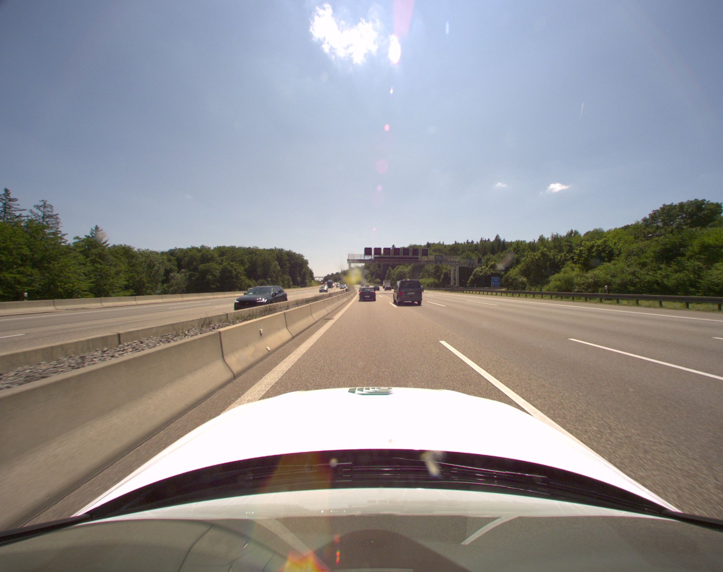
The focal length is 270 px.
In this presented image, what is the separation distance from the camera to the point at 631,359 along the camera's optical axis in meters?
5.30

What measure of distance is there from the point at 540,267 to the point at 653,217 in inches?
2017

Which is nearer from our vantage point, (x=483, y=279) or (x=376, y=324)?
(x=376, y=324)

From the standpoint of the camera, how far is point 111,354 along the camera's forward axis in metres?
3.97

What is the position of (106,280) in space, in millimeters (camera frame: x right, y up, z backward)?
(-51545, 799, -53605)

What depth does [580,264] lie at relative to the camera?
32487mm

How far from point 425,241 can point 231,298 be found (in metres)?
36.2

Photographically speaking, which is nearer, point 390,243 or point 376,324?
point 376,324

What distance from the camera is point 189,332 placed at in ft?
19.9

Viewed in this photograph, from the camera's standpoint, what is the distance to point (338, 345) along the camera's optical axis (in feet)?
22.8

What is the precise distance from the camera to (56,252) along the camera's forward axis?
46657mm

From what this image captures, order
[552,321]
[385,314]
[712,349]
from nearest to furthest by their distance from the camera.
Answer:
[712,349], [552,321], [385,314]

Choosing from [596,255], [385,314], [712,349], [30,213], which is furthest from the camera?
[30,213]

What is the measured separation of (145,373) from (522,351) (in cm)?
661

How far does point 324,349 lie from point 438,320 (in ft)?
21.6

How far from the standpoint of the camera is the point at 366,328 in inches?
386

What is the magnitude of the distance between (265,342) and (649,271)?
3060cm

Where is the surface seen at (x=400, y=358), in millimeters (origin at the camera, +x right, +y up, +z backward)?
(706, -1529, -5641)

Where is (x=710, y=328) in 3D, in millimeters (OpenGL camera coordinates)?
(10820, -1365, -8520)

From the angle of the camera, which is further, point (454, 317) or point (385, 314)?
point (385, 314)

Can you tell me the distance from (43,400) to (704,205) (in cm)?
9123

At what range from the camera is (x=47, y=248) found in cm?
4570

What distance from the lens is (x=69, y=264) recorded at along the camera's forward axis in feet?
150
